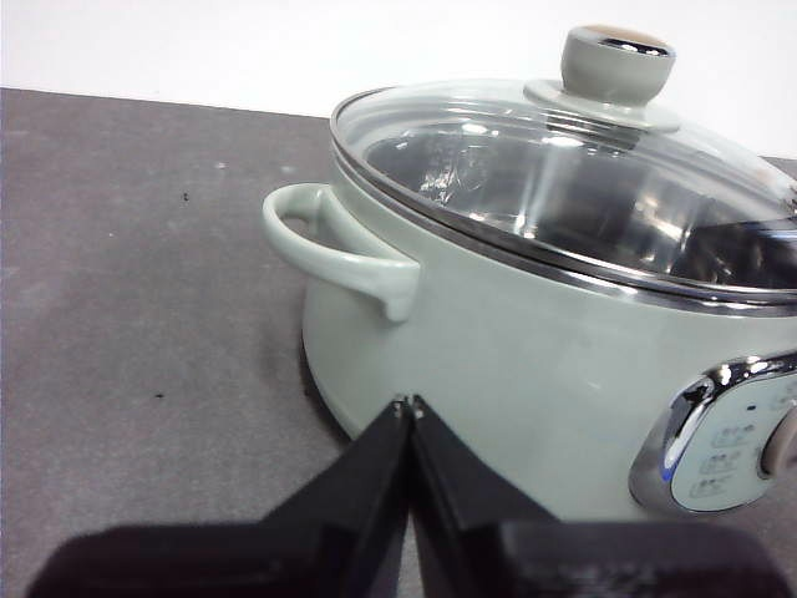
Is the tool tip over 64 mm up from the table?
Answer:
yes
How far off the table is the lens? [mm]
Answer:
The lens's height over the table is 218 mm.
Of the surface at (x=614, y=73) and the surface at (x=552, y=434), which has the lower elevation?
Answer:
Of the surface at (x=614, y=73) and the surface at (x=552, y=434), the surface at (x=552, y=434) is lower.
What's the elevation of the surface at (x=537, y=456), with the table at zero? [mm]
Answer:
The surface at (x=537, y=456) is 68 mm above the table.
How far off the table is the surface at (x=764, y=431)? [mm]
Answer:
Measured up from the table, the surface at (x=764, y=431) is at 92 mm.
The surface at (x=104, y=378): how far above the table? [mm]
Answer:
The surface at (x=104, y=378) is 0 mm above the table.
